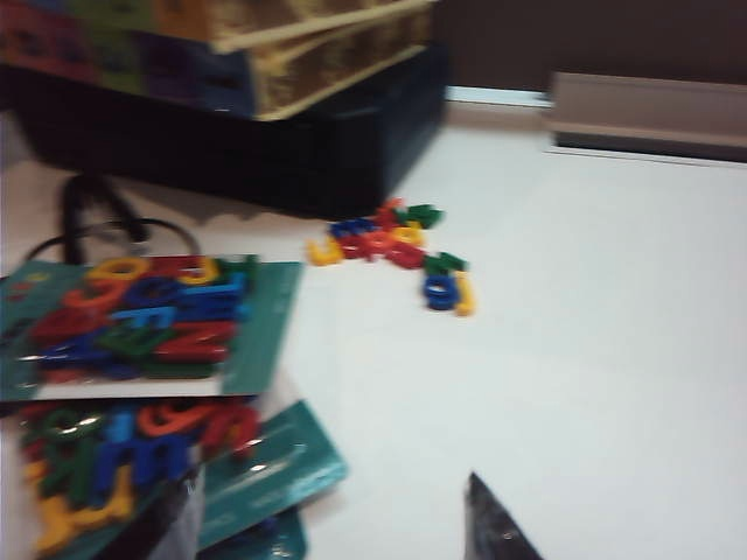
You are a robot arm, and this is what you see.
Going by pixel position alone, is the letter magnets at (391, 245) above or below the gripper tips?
above
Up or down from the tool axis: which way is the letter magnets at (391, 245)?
down
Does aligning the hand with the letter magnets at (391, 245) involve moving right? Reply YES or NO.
YES
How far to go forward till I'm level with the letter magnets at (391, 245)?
28.9 cm
